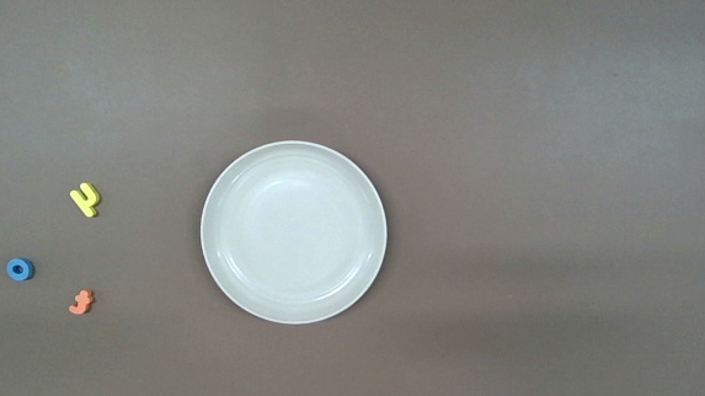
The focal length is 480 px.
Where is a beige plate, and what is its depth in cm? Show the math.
Location: (292, 231)
Endpoints: (199, 232), (386, 232)
Size in pixels = 386 - 199 = 187 px
Physical size: about 20.0 cm
Distance from the camera = focal length * physical size / size in pixels = 480 * 20.0 / 187 = 51.3 cm
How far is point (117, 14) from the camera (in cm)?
49.1
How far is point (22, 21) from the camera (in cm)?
49.1
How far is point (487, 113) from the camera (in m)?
0.51
